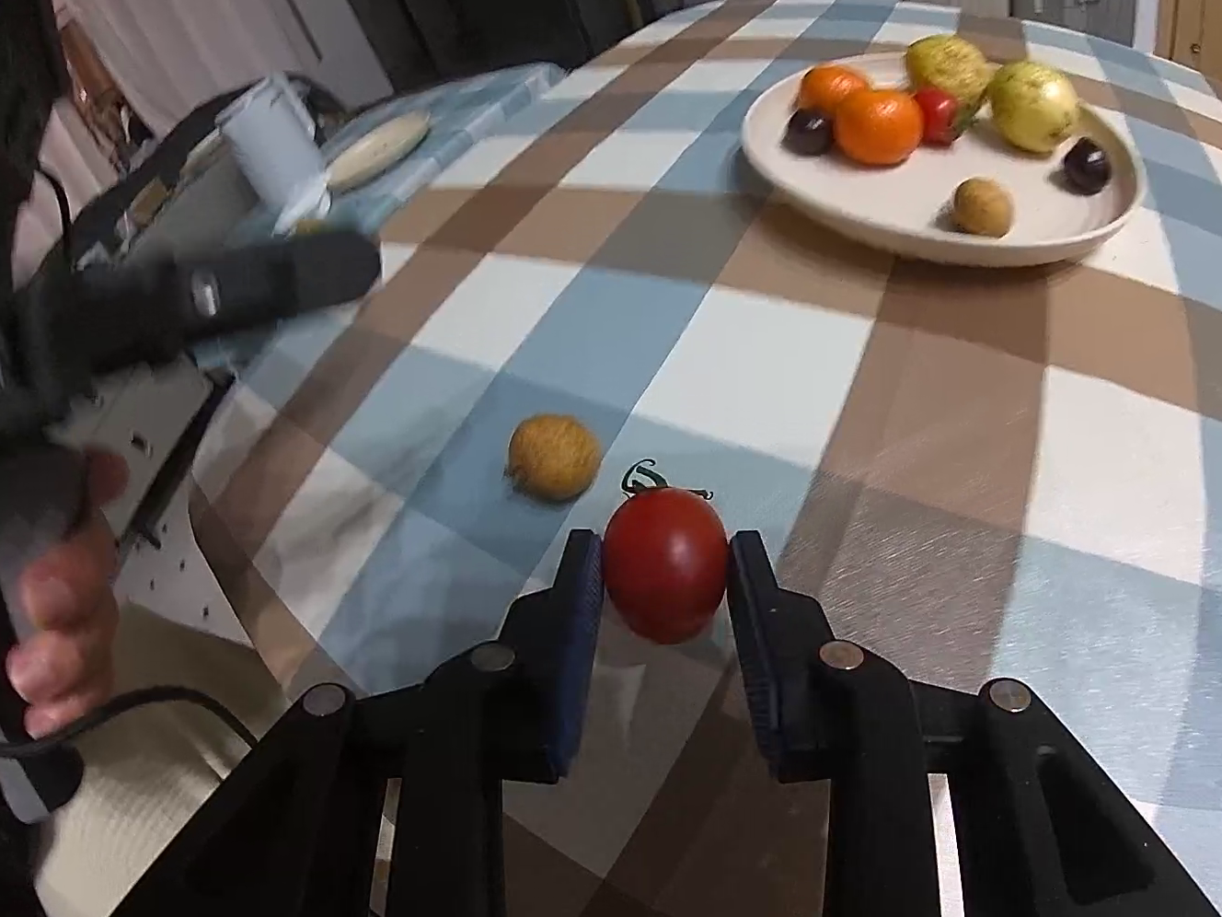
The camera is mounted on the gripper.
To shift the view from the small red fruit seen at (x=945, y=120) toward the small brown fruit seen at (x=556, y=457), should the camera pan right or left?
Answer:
left
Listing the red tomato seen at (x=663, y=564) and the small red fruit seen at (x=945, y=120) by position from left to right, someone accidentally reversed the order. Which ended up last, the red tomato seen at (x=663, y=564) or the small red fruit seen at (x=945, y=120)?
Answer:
the red tomato
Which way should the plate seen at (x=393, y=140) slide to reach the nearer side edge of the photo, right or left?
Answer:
left
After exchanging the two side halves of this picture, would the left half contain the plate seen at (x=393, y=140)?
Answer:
no
